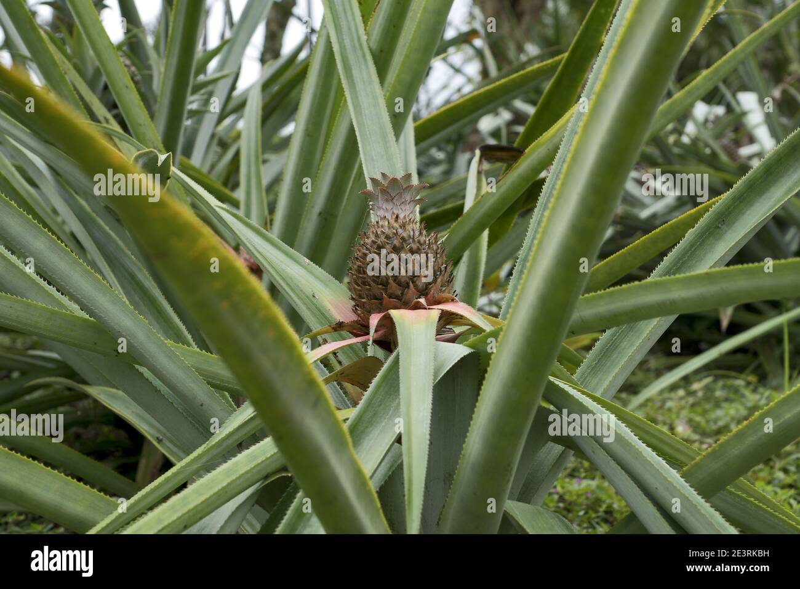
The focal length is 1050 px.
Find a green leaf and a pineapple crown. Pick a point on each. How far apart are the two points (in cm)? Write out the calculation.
Green leaf: pixel (307, 138), depth ~ 127.4 cm
Pineapple crown: pixel (394, 196), depth ~ 103.7 cm
Offset in the image plane ~ 14.1 cm
Depth offset = 127.4 - 103.7 = 23.7 cm
Total distance = sqrt(offset in the image plane**2 + depth offset**2) = sqrt(14.1**2 + 23.7**2) = 27.6 cm
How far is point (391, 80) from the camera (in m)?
1.16
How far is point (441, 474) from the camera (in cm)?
93.9
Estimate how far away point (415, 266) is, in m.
1.00
